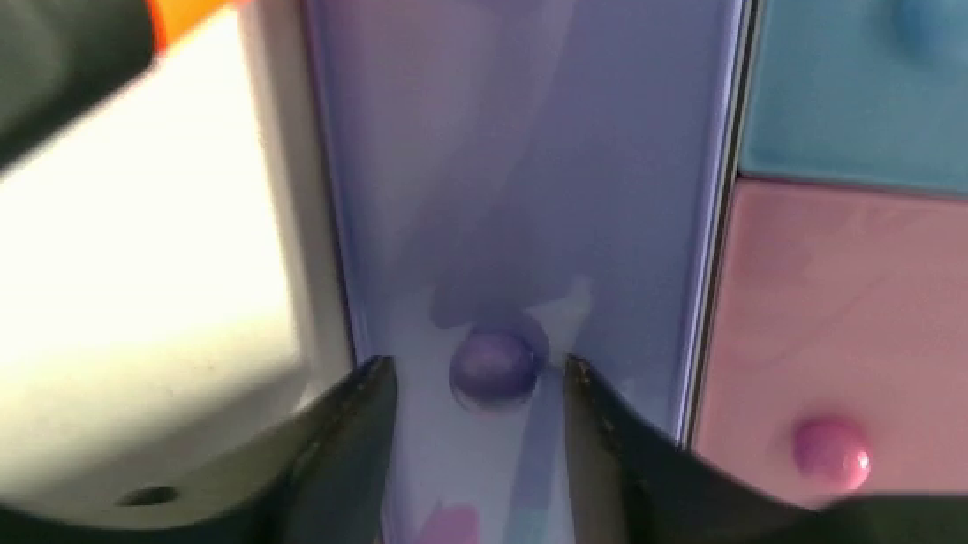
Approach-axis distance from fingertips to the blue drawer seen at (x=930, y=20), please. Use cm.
Roughly 4.5 cm

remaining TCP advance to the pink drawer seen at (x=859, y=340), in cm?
Roughly 1.8 cm

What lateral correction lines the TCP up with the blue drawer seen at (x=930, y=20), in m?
0.089 m right

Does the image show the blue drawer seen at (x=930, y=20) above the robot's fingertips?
Yes

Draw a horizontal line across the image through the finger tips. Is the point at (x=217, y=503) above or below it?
Below

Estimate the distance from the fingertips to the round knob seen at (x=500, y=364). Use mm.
Roughly 9 mm

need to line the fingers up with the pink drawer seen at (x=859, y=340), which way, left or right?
Right

